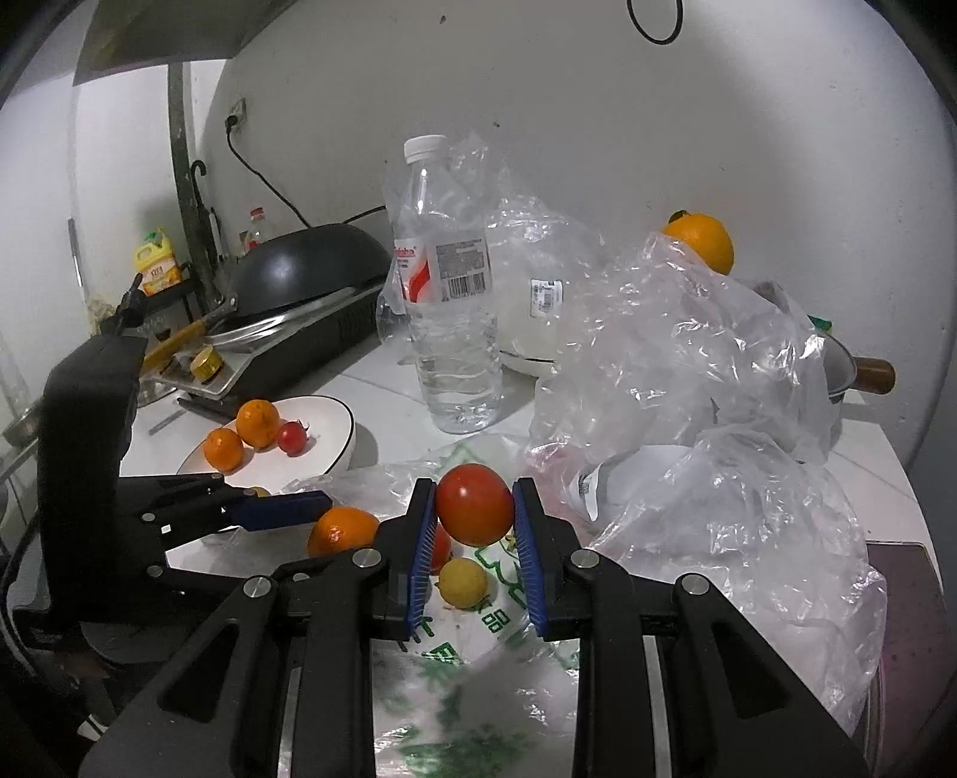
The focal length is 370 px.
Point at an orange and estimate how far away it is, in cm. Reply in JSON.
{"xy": [257, 419], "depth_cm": 28.3}
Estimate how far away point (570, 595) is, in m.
0.070
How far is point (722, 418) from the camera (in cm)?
12.7
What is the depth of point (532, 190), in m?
0.490
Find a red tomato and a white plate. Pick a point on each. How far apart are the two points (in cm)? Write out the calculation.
Red tomato: at (473, 501), depth ≈ 10.7 cm
White plate: at (330, 419), depth ≈ 30.1 cm
Gap in the image plane ≈ 12.4 cm
Depth gap = 30.1 - 10.7 = 19.4 cm
Total distance = √(gap in the image plane² + depth gap²) = √(12.4² + 19.4²) = 23.0 cm
